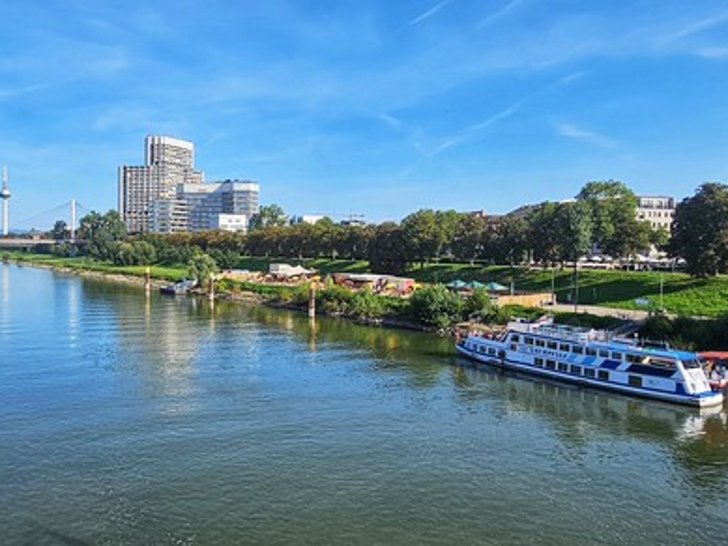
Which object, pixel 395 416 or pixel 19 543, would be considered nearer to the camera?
pixel 19 543

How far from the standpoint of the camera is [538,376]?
51275 mm

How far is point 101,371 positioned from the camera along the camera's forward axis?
46.4 m

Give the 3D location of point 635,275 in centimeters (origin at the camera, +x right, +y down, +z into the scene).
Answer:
(2722, 30, 8385)

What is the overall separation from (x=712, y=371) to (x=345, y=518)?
97.7 ft

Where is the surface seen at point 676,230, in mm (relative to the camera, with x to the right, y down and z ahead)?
(28349, -3900, 76369)

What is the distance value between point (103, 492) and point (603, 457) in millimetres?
20788

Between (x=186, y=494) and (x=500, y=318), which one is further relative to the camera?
(x=500, y=318)

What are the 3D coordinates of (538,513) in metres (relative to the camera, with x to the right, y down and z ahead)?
(5.61, 7.99, 26.53)

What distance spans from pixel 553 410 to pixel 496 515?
56.8 ft

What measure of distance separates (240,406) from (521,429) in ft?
44.7

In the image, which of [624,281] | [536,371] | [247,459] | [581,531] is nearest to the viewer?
[581,531]

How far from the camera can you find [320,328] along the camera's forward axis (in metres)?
72.5

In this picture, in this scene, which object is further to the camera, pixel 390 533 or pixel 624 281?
pixel 624 281

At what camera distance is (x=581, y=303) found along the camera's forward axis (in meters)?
80.5

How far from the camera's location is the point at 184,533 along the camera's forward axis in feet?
73.5

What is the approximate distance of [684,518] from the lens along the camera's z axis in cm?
2732

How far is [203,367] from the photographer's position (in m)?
49.0

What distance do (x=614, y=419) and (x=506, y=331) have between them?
16684 millimetres

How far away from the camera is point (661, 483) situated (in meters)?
30.9

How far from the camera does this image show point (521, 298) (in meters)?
75.2

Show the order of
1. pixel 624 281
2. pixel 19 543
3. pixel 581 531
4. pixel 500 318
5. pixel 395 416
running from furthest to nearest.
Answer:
pixel 624 281 > pixel 500 318 > pixel 395 416 > pixel 581 531 > pixel 19 543

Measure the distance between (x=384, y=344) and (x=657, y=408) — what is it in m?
23.1
